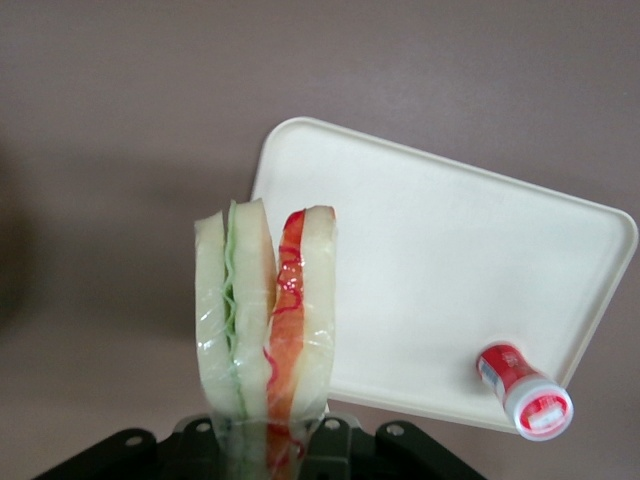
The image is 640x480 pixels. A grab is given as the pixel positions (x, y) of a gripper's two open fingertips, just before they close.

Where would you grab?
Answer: [[500, 423], [557, 369]]

